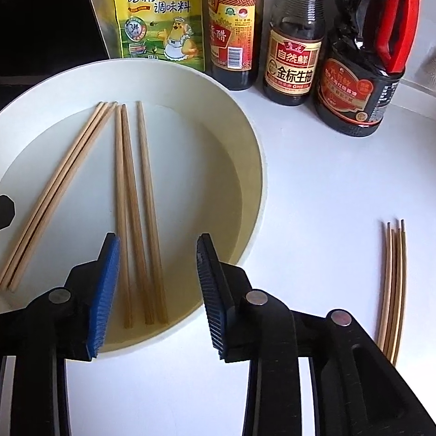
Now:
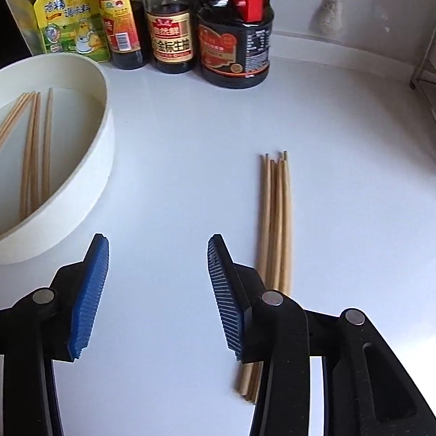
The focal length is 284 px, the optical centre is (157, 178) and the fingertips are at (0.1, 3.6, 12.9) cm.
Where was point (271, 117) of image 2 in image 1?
[387, 175]
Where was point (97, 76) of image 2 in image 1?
[221, 101]
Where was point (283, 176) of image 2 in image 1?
[403, 247]
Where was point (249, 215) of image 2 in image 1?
[372, 284]
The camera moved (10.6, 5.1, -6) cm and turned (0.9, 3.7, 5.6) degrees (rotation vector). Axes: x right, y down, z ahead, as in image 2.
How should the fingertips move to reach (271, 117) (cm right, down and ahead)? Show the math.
Match in image 1: (387, 175)
Lens distortion: too large to triangulate
Depth by eye ≈ 32.5 cm
Right of the camera ≈ 14.1 cm
Down from the camera ≈ -7.5 cm
From the fingertips = (right, down, depth) - fingertips = (14.1, -7.5, 32.5) - (0.1, 3.6, 12.9) = (14.0, -11.1, 19.6) cm
Between the fingers? no
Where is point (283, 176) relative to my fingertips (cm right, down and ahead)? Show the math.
Match in image 1: (403, 247)
Lens distortion: too large to triangulate
Depth by eye ≈ 27.0 cm
Right of the camera ≈ 12.8 cm
Down from the camera ≈ -0.2 cm
From the fingertips = (right, down, depth) - fingertips = (12.8, -0.2, 27.0) - (0.1, 3.6, 12.9) = (12.7, -3.8, 14.1) cm
Between the fingers? no
